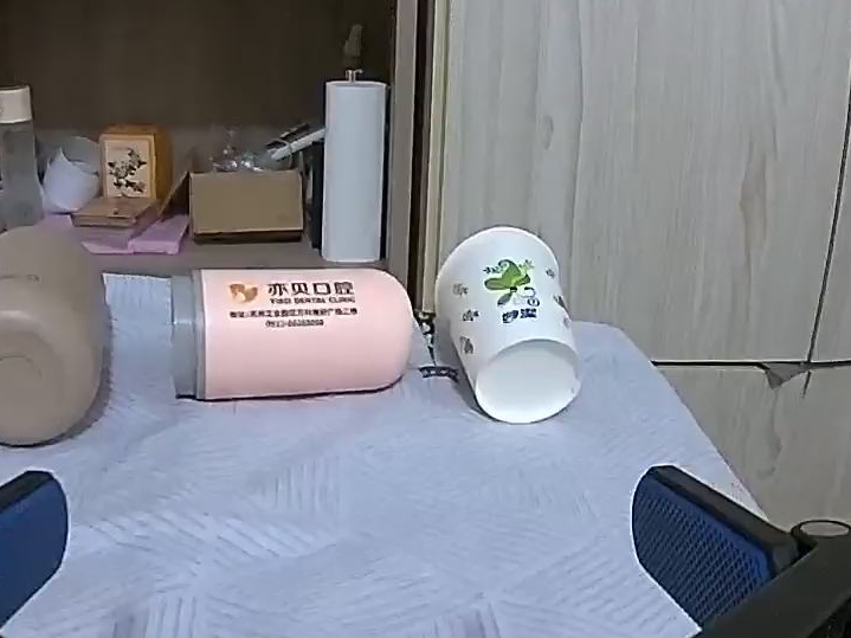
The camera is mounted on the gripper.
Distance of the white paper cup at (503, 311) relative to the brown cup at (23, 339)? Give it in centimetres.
21.4cm

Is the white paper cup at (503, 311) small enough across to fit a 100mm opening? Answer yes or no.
yes

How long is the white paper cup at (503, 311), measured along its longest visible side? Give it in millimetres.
99mm

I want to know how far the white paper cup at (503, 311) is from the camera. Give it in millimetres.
404mm

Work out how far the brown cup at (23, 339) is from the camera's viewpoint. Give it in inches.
13.8in

